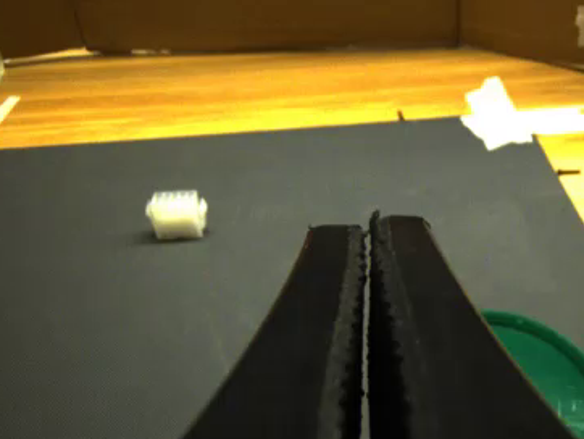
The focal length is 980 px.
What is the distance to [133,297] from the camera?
0.448m

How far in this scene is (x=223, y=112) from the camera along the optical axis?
1.953 feet

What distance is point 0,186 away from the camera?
53.9 cm

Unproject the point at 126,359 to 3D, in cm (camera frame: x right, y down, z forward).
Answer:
(-6.8, 5.7, 41.7)

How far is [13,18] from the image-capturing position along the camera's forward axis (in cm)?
66.2

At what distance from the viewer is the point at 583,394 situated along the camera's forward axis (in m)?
0.360

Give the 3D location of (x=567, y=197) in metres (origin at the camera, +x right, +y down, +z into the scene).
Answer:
(0.137, -0.011, 0.479)

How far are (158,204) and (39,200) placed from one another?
0.086m

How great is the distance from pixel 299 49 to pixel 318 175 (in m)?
0.173

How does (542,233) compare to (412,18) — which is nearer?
(542,233)

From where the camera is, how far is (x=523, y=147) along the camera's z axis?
0.522 m

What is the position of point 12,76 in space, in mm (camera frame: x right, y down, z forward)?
(-186, -96, 667)

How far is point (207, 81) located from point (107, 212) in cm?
15.7

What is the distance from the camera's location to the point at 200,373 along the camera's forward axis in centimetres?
40.4

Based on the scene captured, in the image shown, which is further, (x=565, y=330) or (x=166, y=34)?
(x=166, y=34)

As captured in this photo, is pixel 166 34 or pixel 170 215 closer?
pixel 170 215

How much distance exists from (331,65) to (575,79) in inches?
6.18

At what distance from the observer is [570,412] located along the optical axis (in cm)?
35.1

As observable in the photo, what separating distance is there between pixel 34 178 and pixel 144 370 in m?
0.176

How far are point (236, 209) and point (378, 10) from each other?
212mm

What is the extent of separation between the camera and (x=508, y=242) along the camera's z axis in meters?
0.455
